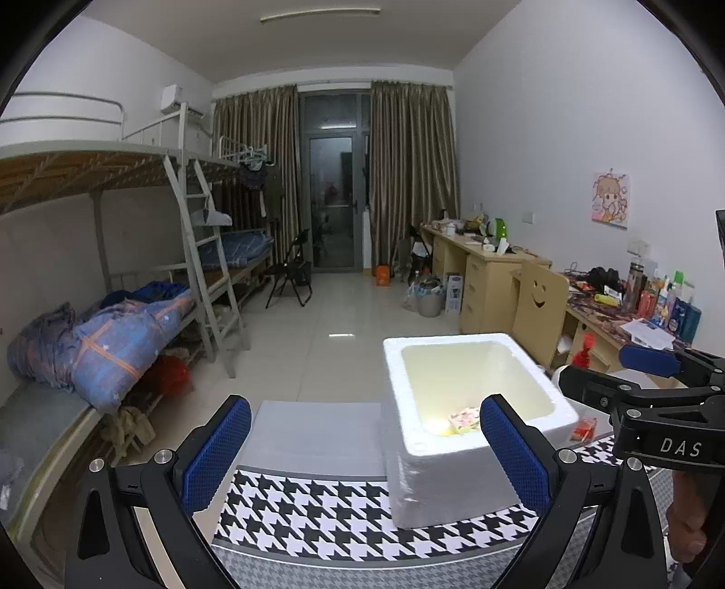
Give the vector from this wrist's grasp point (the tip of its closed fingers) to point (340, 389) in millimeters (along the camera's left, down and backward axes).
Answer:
(144, 409, -1492)

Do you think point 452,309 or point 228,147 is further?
point 228,147

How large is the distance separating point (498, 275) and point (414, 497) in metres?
1.710

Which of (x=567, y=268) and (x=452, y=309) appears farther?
(x=452, y=309)

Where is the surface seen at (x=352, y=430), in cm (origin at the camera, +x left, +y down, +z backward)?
(1.9, 17.7, -40.3)

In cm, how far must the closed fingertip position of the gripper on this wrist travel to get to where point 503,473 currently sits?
18.7

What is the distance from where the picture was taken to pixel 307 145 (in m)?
3.191

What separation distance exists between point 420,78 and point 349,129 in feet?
4.161

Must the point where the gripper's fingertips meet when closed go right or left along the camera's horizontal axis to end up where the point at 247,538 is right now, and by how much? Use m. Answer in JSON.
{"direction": "left", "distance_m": 0.135}

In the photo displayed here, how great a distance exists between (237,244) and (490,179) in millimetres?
2894

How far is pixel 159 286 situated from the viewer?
140.7cm

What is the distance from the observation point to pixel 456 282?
97.12 inches

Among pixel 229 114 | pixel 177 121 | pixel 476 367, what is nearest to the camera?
pixel 476 367

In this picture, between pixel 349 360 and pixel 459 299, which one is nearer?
pixel 349 360

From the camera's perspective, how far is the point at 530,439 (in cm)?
7.3

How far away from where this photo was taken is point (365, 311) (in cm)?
267.8

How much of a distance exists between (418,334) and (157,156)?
227.5cm

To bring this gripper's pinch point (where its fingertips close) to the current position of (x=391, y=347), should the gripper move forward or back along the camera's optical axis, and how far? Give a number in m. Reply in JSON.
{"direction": "forward", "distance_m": 0.189}

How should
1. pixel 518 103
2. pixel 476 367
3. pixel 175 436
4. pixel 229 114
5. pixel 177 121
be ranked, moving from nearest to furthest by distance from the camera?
1. pixel 476 367
2. pixel 175 436
3. pixel 518 103
4. pixel 177 121
5. pixel 229 114

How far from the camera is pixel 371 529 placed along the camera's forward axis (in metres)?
0.250

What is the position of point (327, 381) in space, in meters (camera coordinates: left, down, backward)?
(0.230, 0.411, -1.701)

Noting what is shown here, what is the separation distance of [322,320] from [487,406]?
8.036ft

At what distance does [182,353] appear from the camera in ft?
5.438

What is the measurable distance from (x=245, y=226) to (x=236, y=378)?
8.085ft

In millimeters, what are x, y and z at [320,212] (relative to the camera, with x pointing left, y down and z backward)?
(600, -1404, -3590)

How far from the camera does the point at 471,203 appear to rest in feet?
9.806

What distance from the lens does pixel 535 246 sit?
6.029ft
